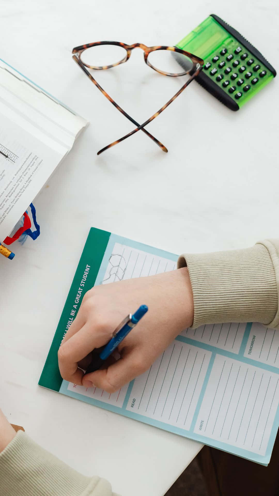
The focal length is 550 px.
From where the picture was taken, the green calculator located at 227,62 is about 24.2 in away.
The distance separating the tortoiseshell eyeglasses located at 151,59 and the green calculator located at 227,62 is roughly 3.3 in.
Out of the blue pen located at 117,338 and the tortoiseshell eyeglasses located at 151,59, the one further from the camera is the tortoiseshell eyeglasses.
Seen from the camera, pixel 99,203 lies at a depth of 24.1 in.
